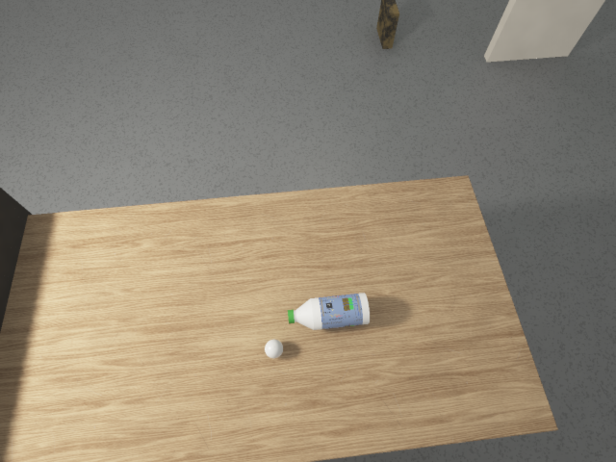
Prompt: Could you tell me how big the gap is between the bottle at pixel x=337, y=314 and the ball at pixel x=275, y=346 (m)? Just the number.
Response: 0.04

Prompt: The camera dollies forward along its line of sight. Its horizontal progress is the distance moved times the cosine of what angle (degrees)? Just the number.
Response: 62

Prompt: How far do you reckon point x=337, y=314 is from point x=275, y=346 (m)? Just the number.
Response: 0.15

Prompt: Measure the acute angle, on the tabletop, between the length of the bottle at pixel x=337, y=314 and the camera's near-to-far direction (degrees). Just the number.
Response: 83

